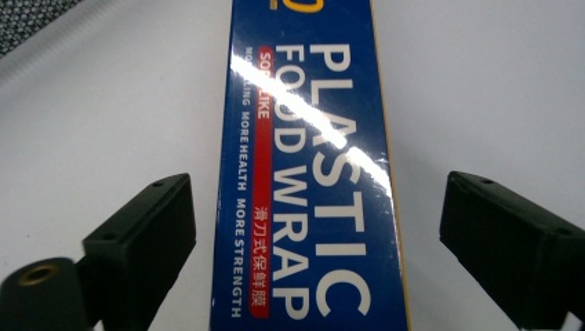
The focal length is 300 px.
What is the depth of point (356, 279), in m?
0.08
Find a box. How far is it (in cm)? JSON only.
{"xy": [309, 272], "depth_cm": 8.1}
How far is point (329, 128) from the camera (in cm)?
9.4
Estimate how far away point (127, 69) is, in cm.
16.8
